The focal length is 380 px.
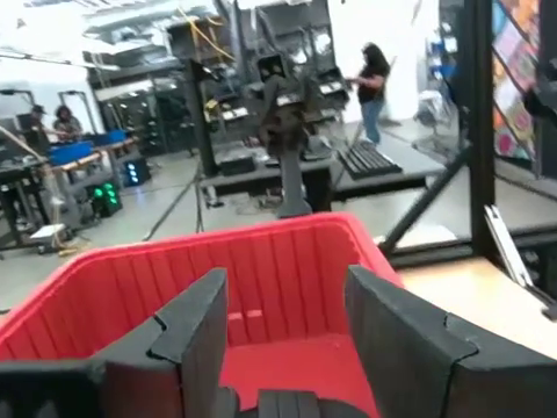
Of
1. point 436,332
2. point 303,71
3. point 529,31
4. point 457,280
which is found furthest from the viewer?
point 529,31

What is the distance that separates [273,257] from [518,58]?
12.185 feet

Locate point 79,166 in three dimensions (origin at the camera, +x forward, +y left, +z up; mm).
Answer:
(4243, 2348, 501)

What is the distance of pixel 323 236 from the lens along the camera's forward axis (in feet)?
1.852

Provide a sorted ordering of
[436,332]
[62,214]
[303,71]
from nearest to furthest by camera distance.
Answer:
[436,332], [303,71], [62,214]

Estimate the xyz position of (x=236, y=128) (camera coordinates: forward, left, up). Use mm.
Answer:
(518, 60, 112)

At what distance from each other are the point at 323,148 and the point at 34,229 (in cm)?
392.5

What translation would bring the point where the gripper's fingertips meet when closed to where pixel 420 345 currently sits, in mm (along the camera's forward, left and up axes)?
(-42, -23, -4)

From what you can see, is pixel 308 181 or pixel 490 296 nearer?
pixel 490 296

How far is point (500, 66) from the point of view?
354.7cm

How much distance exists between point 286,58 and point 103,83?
5362mm

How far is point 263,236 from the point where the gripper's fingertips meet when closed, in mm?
458

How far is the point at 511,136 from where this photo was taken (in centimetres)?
360.6

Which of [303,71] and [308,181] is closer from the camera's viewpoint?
[303,71]

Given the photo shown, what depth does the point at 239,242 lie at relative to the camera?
570mm

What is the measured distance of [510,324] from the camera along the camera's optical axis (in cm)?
58.2

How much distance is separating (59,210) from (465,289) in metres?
4.323

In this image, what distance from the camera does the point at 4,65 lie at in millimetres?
4589

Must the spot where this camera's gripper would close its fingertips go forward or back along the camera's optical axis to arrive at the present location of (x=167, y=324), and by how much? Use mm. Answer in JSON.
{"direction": "back", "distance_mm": 42}

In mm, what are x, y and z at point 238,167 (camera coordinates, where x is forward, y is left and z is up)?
(1266, 138, 139)

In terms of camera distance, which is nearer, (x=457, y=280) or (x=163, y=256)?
(x=163, y=256)

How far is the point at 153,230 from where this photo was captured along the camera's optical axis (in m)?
3.712

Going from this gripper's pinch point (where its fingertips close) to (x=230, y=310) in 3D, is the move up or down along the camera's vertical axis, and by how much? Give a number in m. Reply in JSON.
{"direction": "down", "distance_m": 0.143}

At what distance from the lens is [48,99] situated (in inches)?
188.94

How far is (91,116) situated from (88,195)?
1.316 m

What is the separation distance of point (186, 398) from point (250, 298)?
0.545 meters

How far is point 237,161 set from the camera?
50.12 inches
